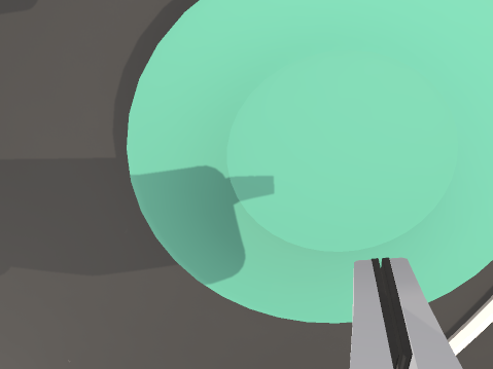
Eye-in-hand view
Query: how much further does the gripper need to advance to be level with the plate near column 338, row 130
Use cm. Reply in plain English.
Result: The gripper's remaining advance to be level with the plate near column 338, row 130 is 5.2cm.
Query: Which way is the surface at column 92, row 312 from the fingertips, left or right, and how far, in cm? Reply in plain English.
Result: Taken left-right from the claw, the surface at column 92, row 312 is located 13.4cm left.
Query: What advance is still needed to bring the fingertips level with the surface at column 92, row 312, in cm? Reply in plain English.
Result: To be level with the surface at column 92, row 312, the gripper must still advance 6.0cm.
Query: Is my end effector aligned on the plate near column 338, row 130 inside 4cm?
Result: yes
